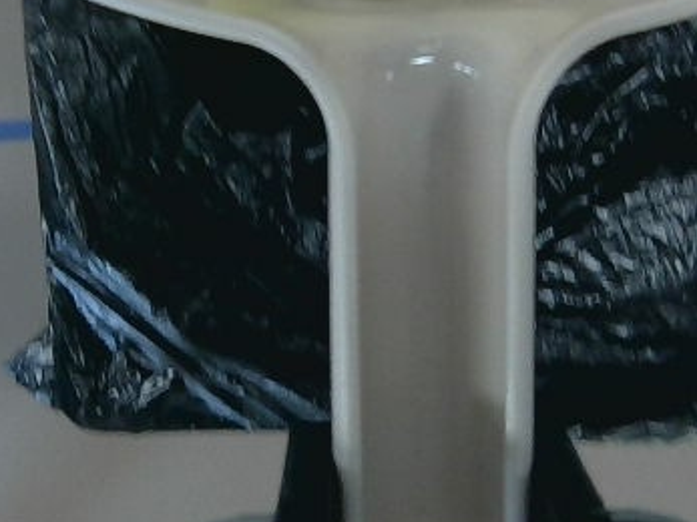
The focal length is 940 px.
- camera range to pixel 17,145 (cm): 46
- pixel 219,127 depth estimate (cm): 33
- pixel 625,382 z-depth (cm): 34
- distant one of pixel 448,300, pixel 79,169: pixel 79,169
